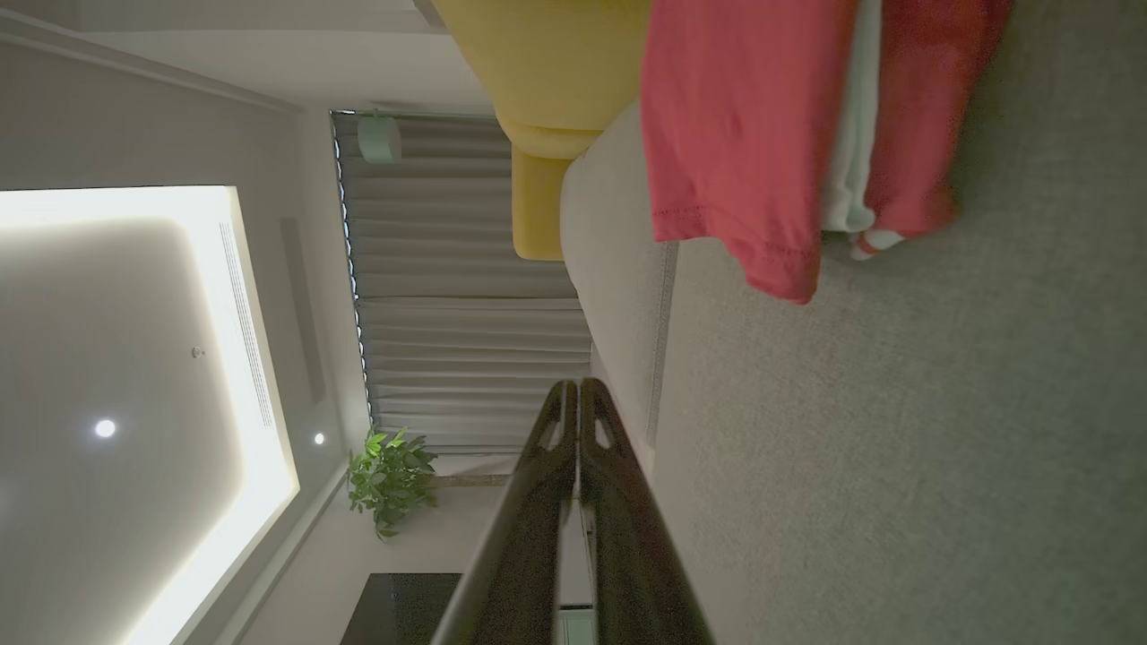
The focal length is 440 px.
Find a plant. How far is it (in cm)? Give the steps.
Pixel: (392, 471)
Endpoints: (392, 438), (392, 536)
Size in the image = 536 - 438 = 98 px
Actual size ≈ 73.9 cm
Depth = focal length * actual size / size in the image = 440 * 73.9 / 98 = 331.8 cm
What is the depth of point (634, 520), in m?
0.066
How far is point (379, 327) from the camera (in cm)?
382.9
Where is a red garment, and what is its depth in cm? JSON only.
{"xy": [746, 56], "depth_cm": 15.4}
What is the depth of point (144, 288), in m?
2.096
